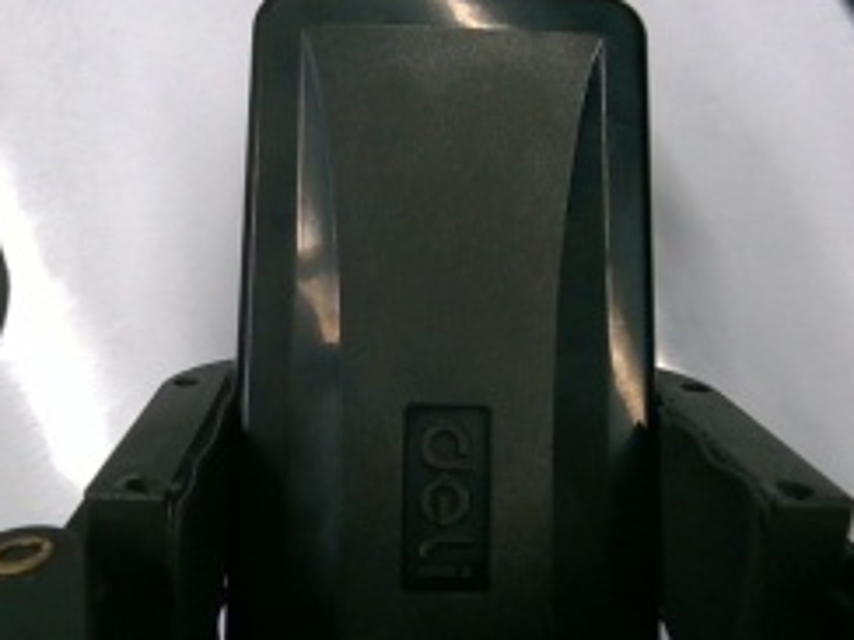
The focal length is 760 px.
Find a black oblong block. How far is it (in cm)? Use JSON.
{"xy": [442, 638], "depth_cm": 7.3}
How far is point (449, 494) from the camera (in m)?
0.075
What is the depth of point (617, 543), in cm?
7.6
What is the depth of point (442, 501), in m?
0.075
